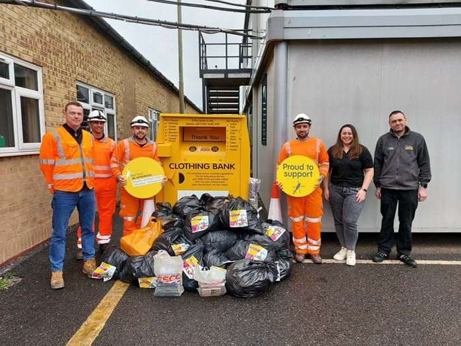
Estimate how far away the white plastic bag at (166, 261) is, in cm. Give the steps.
Edges: (153, 263), (183, 263)
Actual size ≈ 28.9 cm
Size in the image = 183 − 153 = 30 px
Focal length ≈ 300 px
Depth = focal length × actual size / size in the image = 300 × 28.9 / 30 = 289.0 cm
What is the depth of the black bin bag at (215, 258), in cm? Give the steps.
Edges: (202, 260), (230, 261)
Actual size ≈ 29.7 cm
Size in the image = √((230 − 202)² + (261 − 260)²) = 28 px
Depth = focal length × actual size / size in the image = 300 × 29.7 / 28 = 318.2 cm
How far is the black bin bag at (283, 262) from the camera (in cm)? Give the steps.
Edges: (283, 248), (282, 280)
Actual size ≈ 36.0 cm
Size in the image = √((283 − 282)² + (280 − 248)²) = 32 px
Depth = focal length × actual size / size in the image = 300 × 36.0 / 32 = 337.5 cm
